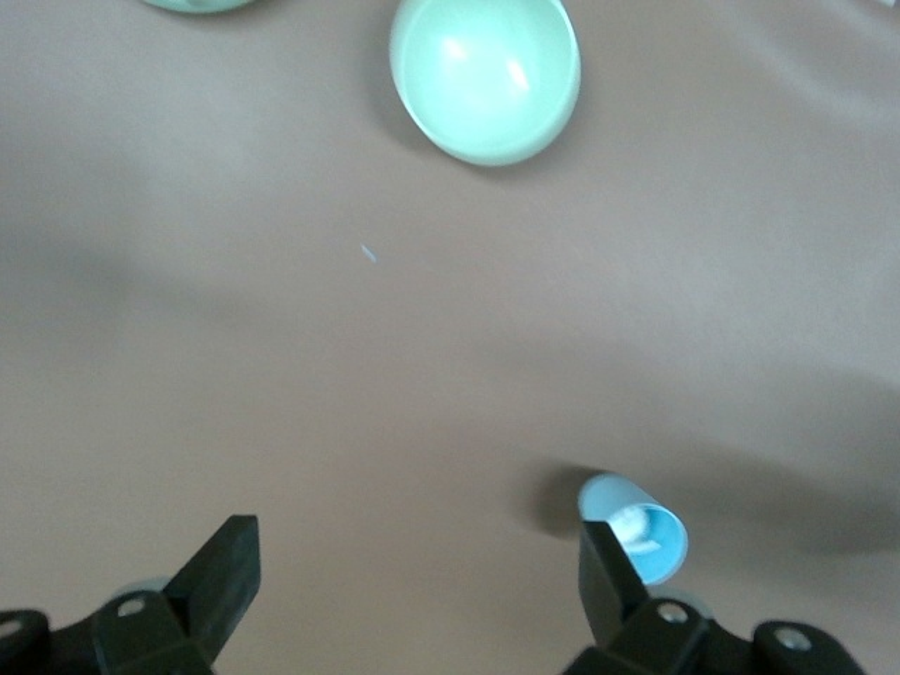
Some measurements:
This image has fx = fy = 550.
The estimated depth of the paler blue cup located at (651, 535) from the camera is 19.1 inches.
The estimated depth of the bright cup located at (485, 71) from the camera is 17.2 inches.
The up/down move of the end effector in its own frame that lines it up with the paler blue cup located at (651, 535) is 5.4 inches down.
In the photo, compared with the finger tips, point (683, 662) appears lower.
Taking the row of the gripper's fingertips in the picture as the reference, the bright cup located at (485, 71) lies above it.
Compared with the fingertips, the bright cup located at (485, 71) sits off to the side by 1.4 inches right.
